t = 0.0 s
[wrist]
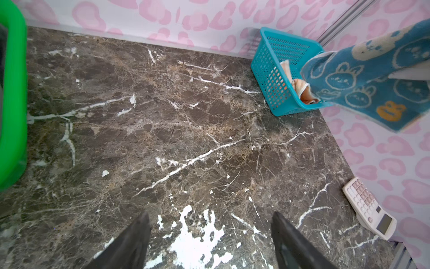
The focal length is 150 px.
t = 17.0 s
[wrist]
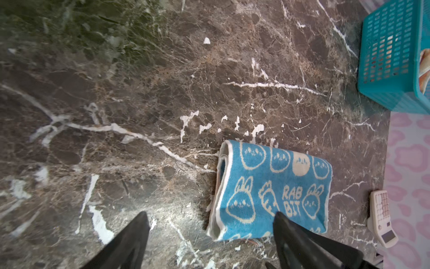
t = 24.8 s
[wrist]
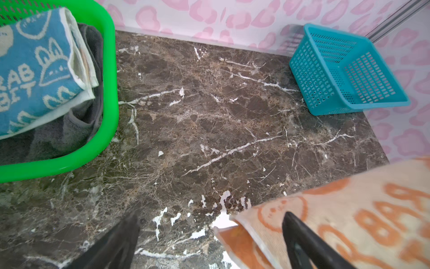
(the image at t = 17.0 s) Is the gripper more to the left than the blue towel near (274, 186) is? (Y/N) Y.
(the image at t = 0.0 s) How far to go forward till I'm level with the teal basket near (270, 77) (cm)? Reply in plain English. Around 39.9 centimetres forward.
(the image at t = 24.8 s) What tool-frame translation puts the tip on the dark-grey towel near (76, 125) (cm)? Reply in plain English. It needs 16.1 centimetres left, 1.4 centimetres up and 11.0 centimetres forward.
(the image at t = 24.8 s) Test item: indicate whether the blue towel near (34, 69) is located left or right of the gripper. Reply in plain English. Pretty sure it's left.
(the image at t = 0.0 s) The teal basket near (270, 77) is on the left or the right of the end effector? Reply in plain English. Right, judging by the image.
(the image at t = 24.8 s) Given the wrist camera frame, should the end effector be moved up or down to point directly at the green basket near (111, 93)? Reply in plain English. Up, as the camera sees it.
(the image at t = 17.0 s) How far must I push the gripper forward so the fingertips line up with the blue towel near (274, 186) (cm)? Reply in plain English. Approx. 12.8 centimetres.
